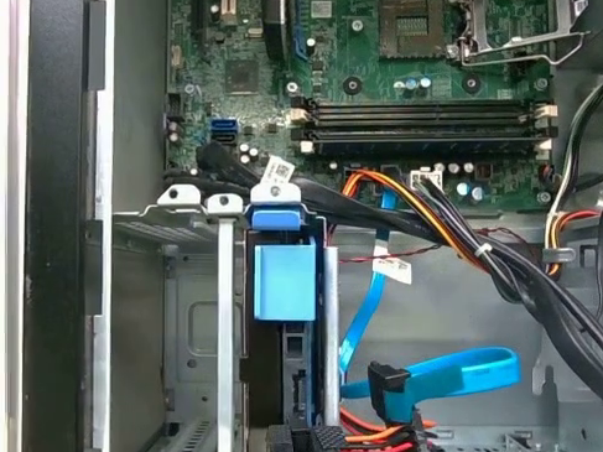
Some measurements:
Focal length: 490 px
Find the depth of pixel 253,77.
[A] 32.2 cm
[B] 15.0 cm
A
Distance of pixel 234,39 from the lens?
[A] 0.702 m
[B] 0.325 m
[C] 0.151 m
B
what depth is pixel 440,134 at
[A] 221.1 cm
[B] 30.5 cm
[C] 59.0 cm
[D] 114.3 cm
B
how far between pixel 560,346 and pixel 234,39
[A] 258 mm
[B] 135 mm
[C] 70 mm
A
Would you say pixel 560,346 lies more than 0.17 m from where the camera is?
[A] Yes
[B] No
A
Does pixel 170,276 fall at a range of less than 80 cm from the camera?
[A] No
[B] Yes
B
